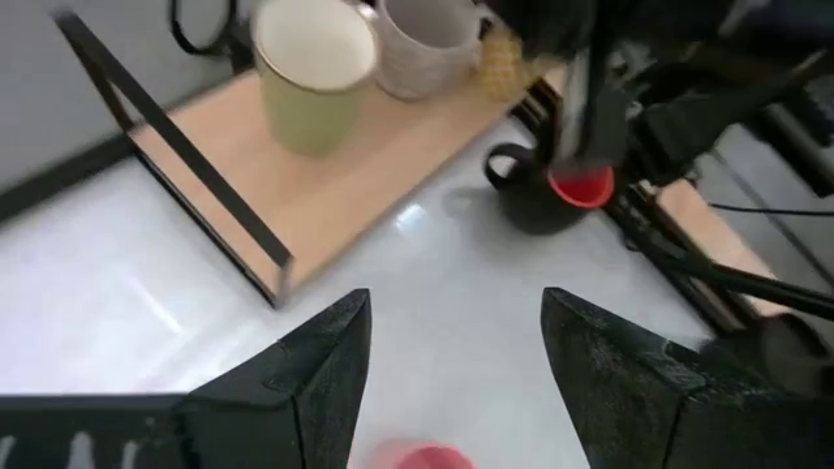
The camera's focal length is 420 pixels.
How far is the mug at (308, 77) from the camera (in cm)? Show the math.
True size ~ 8.5 cm
Edges: (261, 77), (370, 77)
Size in pixels = 370 - 261 = 109 px
Distance = focal length * true size / size in pixels = 420 * 8.5 / 109 = 32.8 cm
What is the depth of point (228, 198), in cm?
24.6
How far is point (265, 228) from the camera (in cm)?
24.7
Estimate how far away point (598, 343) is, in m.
0.078
